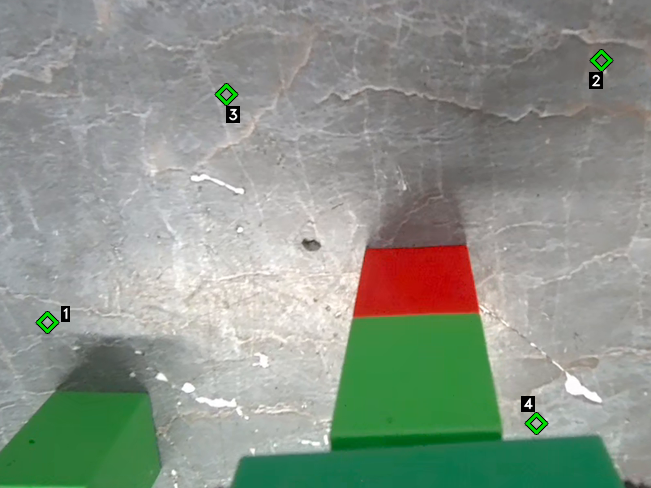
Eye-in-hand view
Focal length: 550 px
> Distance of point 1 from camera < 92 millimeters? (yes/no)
No.
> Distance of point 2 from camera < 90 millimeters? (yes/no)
No.
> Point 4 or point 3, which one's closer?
Should be point 3.
